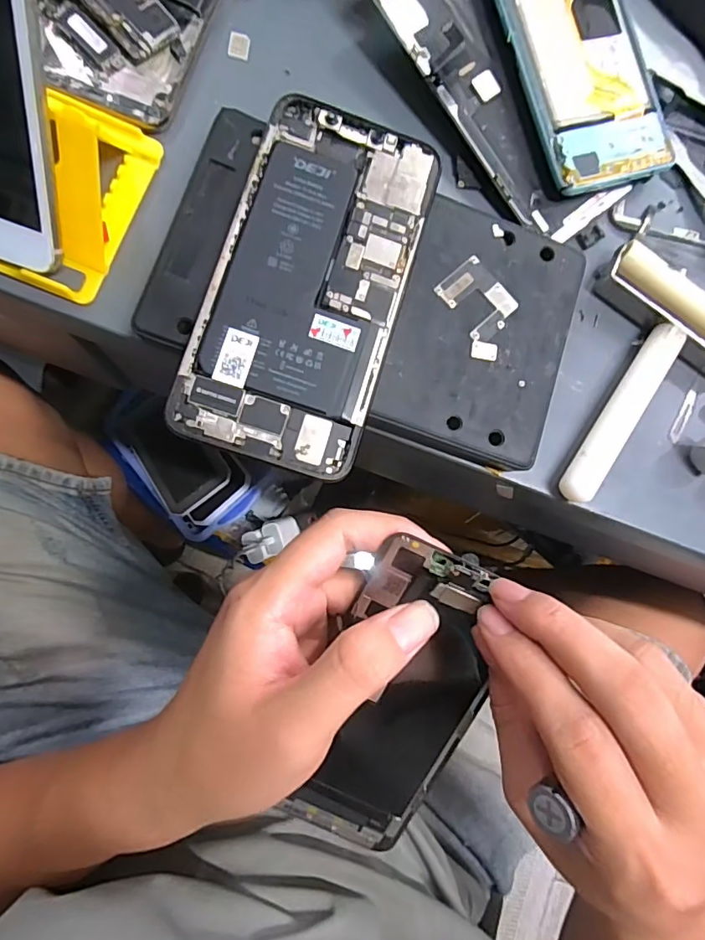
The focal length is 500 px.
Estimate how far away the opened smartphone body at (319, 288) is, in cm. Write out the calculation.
Opposite edges: (360, 120), (248, 456)
Physical size ~ 14.7 cm
Size in pixels = sqrt((360 - 248)**2 + (456 - 120)**2) = 354 px
Distance = focal length * physical size / size in pixels = 500 * 14.7 / 354 = 20.8 cm
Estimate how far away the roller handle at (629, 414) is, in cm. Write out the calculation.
Opposite edges: (675, 325), (569, 502)
Physical size ~ 9.8 cm
Size in pixels = sqrt((675 - 569)**2 + (502 - 325)**2) = 206 px
Distance = focal length * physical size / size in pixels = 500 * 9.8 / 206 = 23.8 cm
